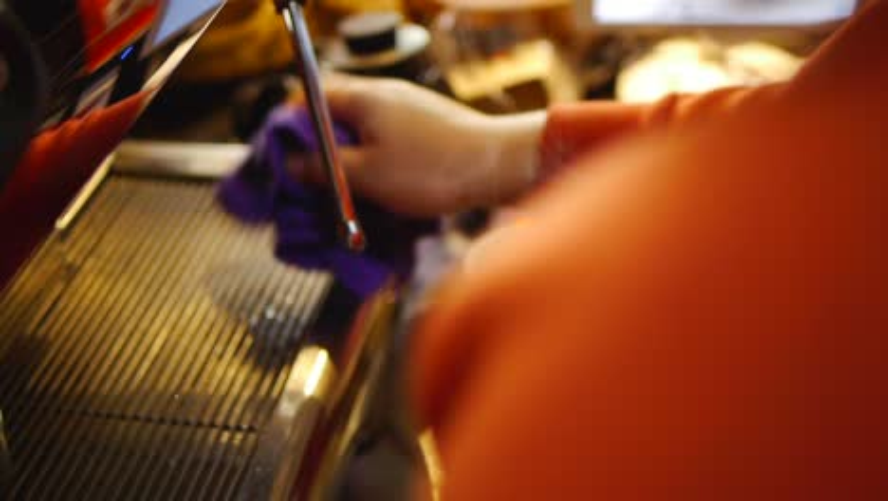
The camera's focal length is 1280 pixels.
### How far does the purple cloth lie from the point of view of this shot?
I'd say 91.4 cm.

